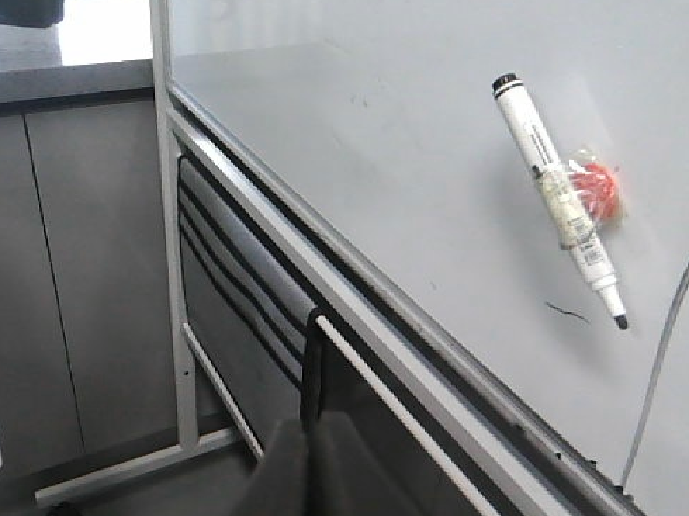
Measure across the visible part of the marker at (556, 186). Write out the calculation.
Actual span ≈ 13.9 cm
Opposite edges: (505, 74), (622, 330)
Apparent span = √((622 − 505)² + (330 − 74)²) = 281 px
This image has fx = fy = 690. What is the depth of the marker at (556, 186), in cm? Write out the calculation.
Distance from the camera = focal length × actual span / apparent span = 690 × 13.9 / 281 = 34.1 cm
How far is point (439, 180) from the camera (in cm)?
44.2
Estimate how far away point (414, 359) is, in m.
0.525
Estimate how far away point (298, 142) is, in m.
0.609
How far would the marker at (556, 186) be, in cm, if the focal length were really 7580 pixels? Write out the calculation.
Distance from the camera = focal length × actual span / apparent span = 7580 × 13.9 / 281 = 375.0 cm
